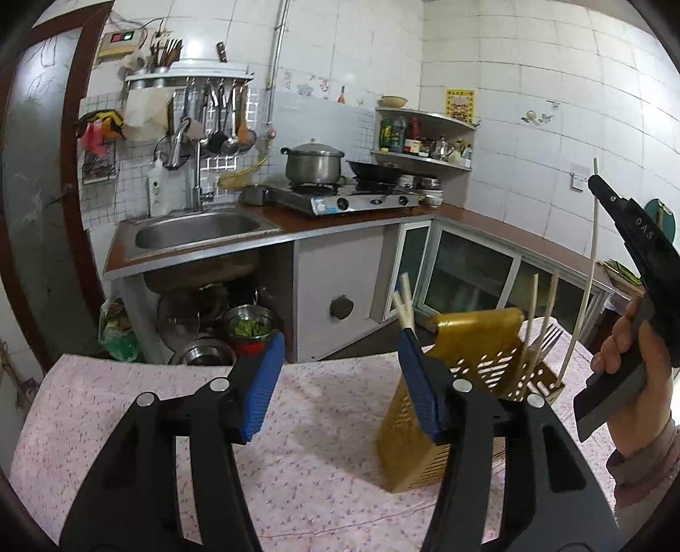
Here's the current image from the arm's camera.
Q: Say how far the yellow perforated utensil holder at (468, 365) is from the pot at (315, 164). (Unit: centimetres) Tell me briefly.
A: Roughly 98.4cm.
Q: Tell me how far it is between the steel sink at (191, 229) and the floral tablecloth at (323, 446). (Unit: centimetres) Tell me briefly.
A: Just about 93.1cm.
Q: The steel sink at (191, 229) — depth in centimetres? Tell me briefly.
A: Somewhere near 89.8cm.
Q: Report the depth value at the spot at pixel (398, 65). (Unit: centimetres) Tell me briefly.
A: 152.5cm from the camera.
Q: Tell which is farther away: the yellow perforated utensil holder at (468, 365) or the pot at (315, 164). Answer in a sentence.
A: My answer is the pot.
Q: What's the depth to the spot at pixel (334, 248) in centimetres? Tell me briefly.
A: Looks like 109.1cm.
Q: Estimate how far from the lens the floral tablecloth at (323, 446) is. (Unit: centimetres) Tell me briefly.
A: Roughly 23.6cm from the viewpoint.
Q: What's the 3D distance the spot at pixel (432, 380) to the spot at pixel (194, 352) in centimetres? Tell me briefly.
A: About 112.3cm apart.
